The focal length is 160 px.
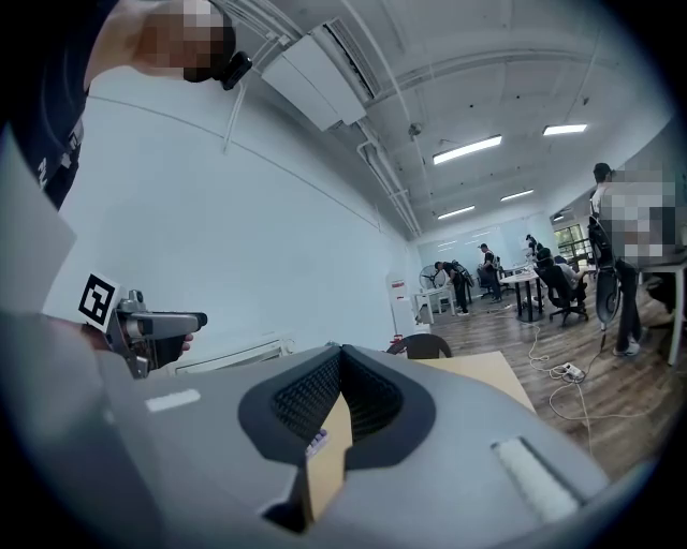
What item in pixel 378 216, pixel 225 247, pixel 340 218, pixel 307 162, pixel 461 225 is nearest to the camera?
pixel 225 247

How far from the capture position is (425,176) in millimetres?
2808

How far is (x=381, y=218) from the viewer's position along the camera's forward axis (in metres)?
3.319

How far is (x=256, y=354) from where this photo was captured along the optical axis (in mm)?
430

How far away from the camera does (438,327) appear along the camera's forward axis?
3.029 m

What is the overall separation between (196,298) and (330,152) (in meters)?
2.339

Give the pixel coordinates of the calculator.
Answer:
(315, 441)

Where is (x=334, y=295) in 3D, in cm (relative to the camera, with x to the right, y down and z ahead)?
(-8.9, 21.7, 134.1)

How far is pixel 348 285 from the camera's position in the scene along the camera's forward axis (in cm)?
156.1

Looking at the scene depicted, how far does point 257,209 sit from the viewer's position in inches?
34.14

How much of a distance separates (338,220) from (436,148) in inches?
122.29

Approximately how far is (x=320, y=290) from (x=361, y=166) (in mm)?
2717

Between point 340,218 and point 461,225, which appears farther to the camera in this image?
point 461,225

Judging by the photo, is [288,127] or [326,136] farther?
[326,136]

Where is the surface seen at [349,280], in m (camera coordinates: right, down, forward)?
(0.044, 0.108, 1.607)

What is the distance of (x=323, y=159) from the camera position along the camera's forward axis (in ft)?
5.755

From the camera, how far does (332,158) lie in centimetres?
200.0

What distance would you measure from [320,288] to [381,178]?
6.963ft
